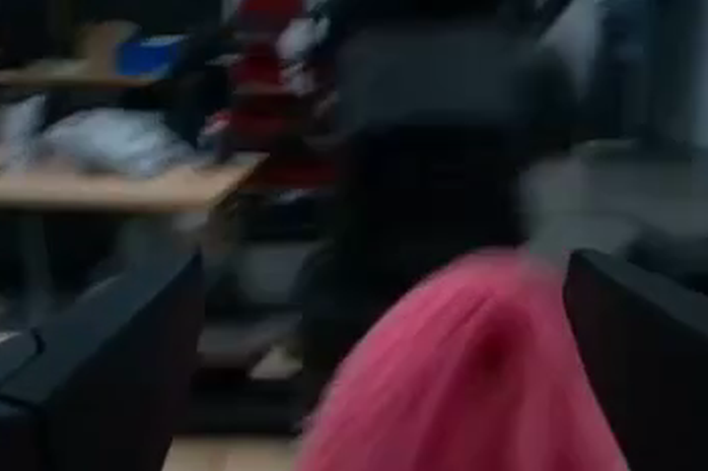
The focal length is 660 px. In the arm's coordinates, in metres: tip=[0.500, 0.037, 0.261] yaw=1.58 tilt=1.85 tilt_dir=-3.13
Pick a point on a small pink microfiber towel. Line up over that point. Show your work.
Small pink microfiber towel: pixel (471, 390)
Spot straight below the gripper: (396, 431)
Gap right in the picture ≈ 0.015 m
Gap up in the picture ≈ 0.010 m
Picture right, in the arm's axes = (cos(yaw), sin(yaw)) = (cos(1.58), sin(1.58)) = (-0.009, 1.000)
Picture up, in the arm's axes = (-sin(yaw), cos(yaw)) = (-1.000, -0.009)
Move = gap right · picture right + gap up · picture up = 0.015 · (-0.009, 1.000) + 0.010 · (-1.000, -0.009) = (-0.010, 0.015) m
New position = tip + move = (0.500, 0.037) + (-0.010, 0.015) = (0.490, 0.052) m
Length of the move = √((-0.010)² + 0.015²) = 0.018 m
Lined up before moving (within 0.02 m)? 0.018 < 0.02, so yes
